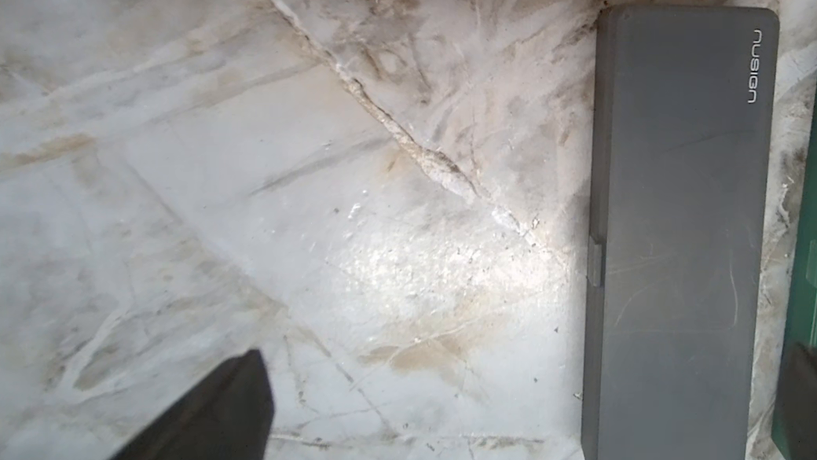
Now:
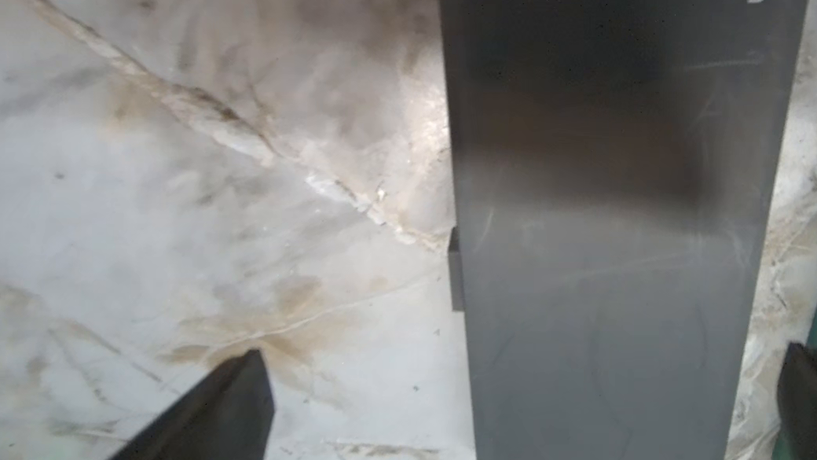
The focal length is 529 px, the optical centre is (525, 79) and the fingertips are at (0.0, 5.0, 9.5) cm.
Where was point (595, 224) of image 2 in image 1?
[678, 225]
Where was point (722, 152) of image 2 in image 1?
[742, 183]
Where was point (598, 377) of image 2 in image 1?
[678, 343]
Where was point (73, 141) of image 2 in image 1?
[353, 186]
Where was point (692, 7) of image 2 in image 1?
[725, 104]
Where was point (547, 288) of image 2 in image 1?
[651, 266]
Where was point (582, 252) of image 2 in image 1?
[672, 241]
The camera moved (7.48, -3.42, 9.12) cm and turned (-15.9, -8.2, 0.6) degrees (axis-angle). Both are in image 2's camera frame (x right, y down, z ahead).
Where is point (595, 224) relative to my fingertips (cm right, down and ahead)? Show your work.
Same point in image 1: (678, 225)
Lens distortion: small
With the camera's turn undone = (678, 225) rotated by (15.9, 8.2, -0.6) degrees = (758, 76)
Shift in x = 758 - 595 = 163 px
Pixels from centre = 758 - 525 = 233 px
Depth = (focal length * move right - pixels from centre * move ahead) / shift = (529 * 7.48 - 233 * 9.12) / 163 = (3956.92 - 2124.96) / 163 = 1831.96 / 163 = 11.2 cm
Right of the camera: about 1.5 cm
Down from the camera: about 2.9 cm
From the fingertips = (right, down, depth) - fingertips = (1.5, 2.9, 11.2) - (0.0, 5.0, 9.5) = (1.5, -2.1, 1.7) cm
Between the fingers? no
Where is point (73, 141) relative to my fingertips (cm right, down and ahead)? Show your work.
Same point in image 1: (353, 186)
Lens distortion: small
With the camera's turn undone = (353, 186) rotated by (15.9, 8.2, -0.6) degrees = (436, 38)
Shift in x = 436 - 73 = 363 px
Pixels from centre = 436 - 525 = -89 px
Depth = (focal length * move right - pixels from centre * move ahead) / shift = (529 * 7.48 - (-89) * 9.12) / 363 = (3956.92 - (-811.68)) / 363 = 4768.6 / 363 = 13.1 cm
Right of the camera = (x - centre x) * depth / focal length = (73 - 525) * 13.1 / 529 = -11.2 cm
Down from the camera = (y - centre y) * depth / focal length = (141 - 79) * 13.1 / 529 = 1.5 cm
From the fingertips = (right, down, depth) - fingertips = (-11.2, 1.5, 13.1) - (0.0, 5.0, 9.5) = (-11.2, -3.5, 3.6) cm
Between the fingers? no
